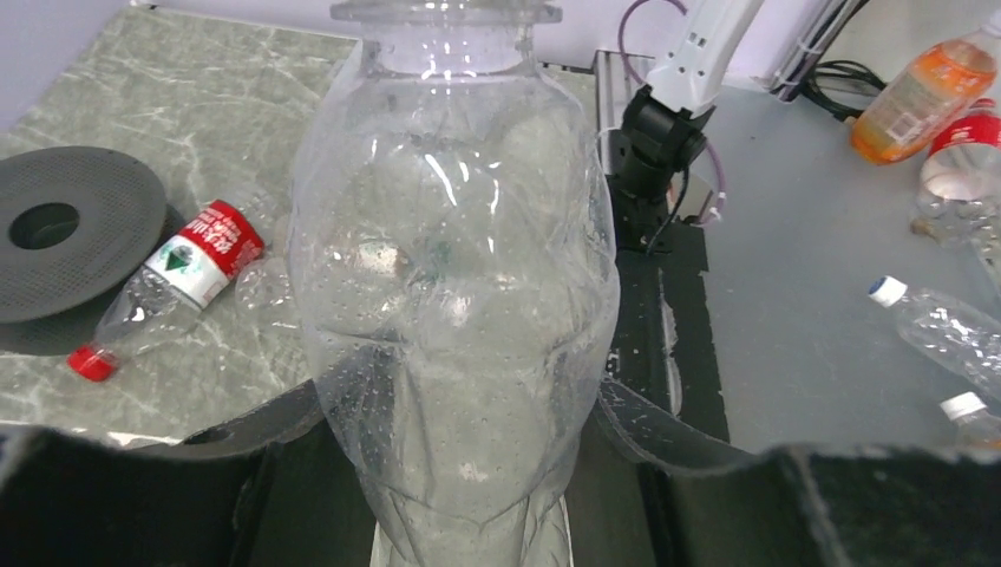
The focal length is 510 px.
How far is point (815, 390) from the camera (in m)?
0.53
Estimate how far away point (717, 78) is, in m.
0.48
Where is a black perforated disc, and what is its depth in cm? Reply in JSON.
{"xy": [82, 195], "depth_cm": 47.6}
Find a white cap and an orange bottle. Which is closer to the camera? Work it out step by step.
White cap: pixel (888, 289), depth ≈ 55.9 cm
Orange bottle: pixel (947, 77), depth ≈ 62.7 cm
Compare the depths: 55.9 < 62.7
Closer: white cap
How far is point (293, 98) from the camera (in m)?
0.67
